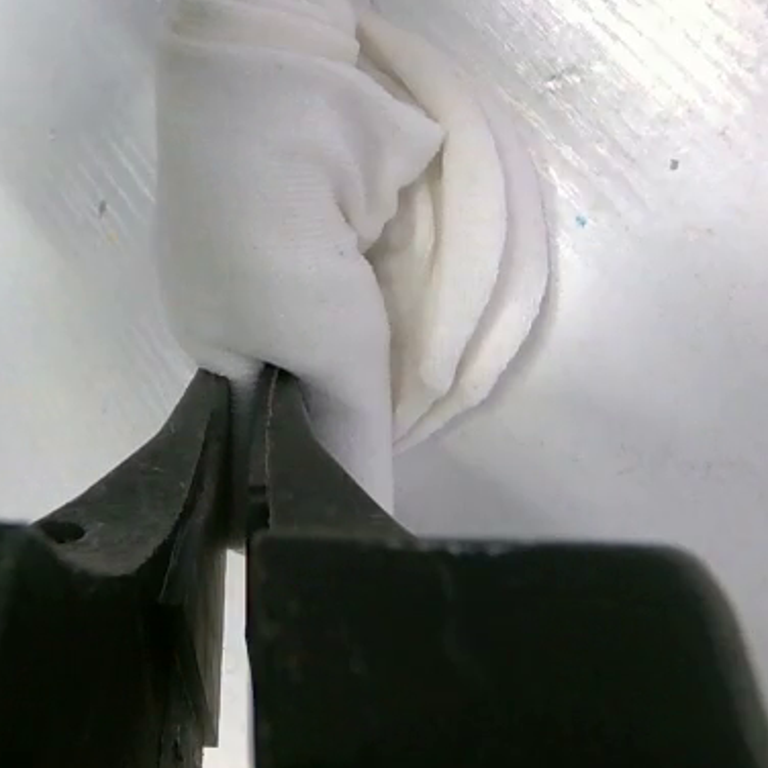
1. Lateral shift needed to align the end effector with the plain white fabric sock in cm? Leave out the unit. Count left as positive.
-1.8
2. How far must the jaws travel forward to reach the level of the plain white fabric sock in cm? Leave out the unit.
1.3
